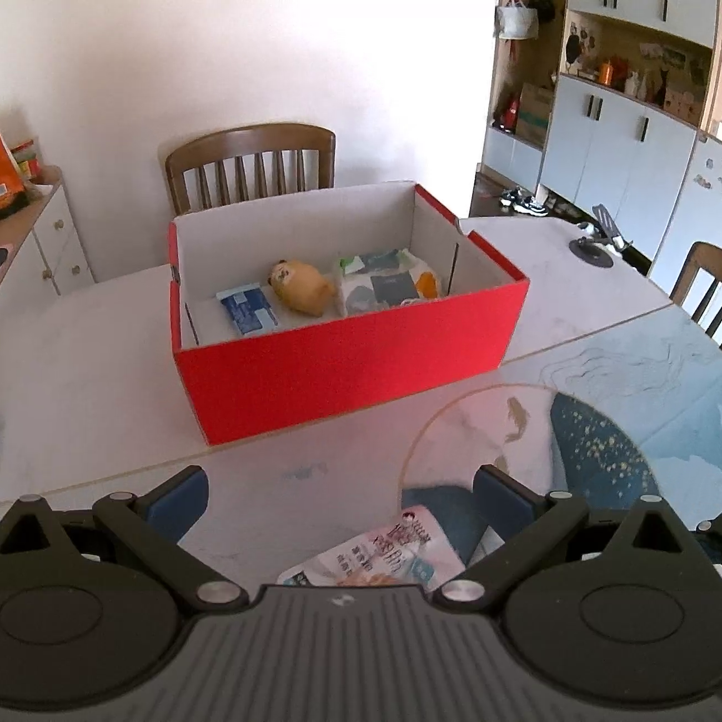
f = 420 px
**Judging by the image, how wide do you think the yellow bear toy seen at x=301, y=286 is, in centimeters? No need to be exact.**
roughly 7cm

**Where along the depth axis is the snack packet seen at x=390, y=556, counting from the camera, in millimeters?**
The depth is 249mm.

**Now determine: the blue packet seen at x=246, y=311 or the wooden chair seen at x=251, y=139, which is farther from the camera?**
The wooden chair is further.

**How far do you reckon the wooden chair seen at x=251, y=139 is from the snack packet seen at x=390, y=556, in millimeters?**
approx 1043mm

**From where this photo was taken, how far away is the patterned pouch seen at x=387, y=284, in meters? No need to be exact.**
Its depth is about 0.41m.

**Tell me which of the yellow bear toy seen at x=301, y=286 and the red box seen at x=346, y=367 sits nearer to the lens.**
The nearer one is the red box.

